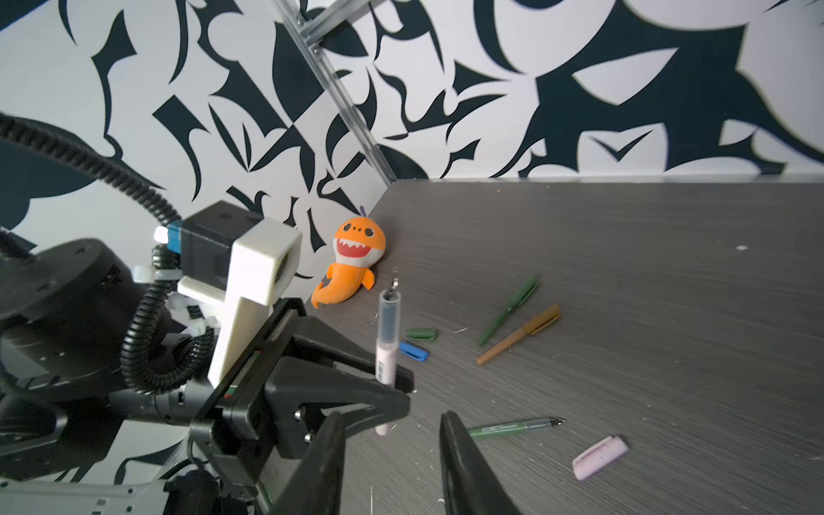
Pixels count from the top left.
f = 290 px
Question: Sliding the held pen @ (386, 329) straight sideways in the image until it meets the cap @ (600, 457), which direction would it travel: right or left?
Answer: right

Question: Rotating the image by a half turn, which half holds the cap @ (600, 457), left or right?
Answer: left

Question: Treating the picture as a map oriented with north at the top, which is further south: the cap @ (600, 457) or the held pen @ (386, 329)?
Answer: the cap

